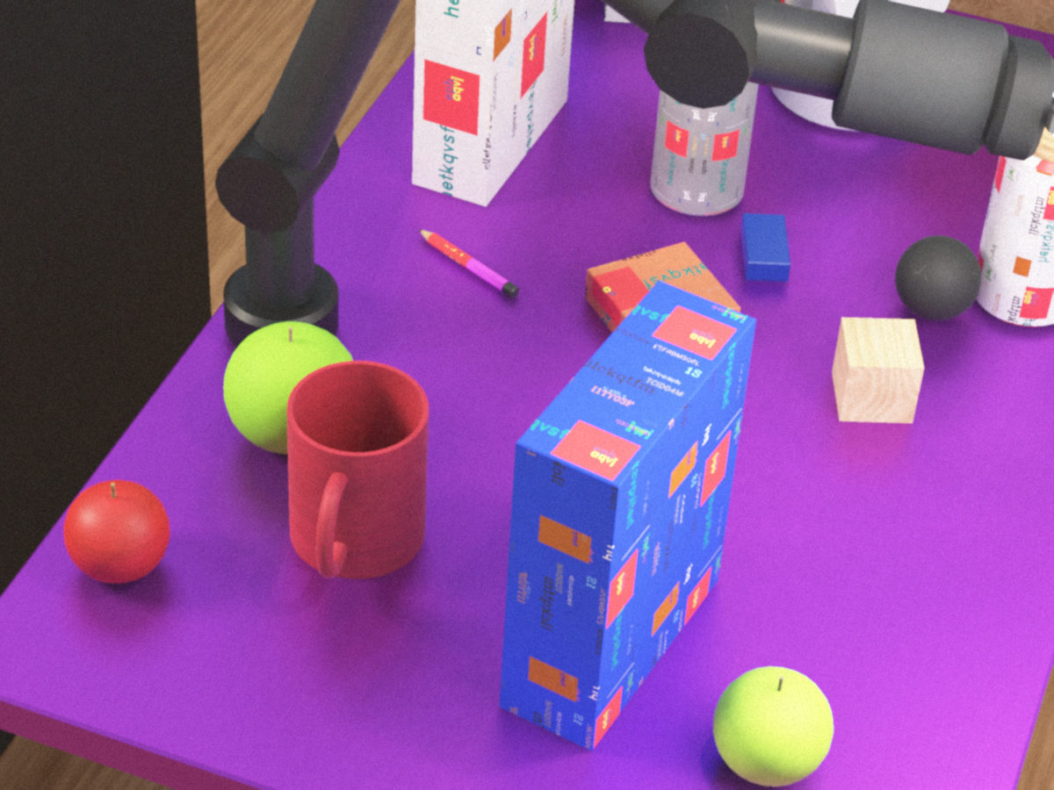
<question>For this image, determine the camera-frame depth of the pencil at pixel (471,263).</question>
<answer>approximately 1.65 m</answer>
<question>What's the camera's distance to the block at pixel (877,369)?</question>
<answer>approximately 1.53 m</answer>
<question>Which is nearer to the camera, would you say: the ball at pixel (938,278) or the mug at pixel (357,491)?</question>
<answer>the mug</answer>
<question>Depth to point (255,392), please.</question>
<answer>approximately 1.47 m</answer>
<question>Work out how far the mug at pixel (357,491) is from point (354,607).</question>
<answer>approximately 0.08 m</answer>
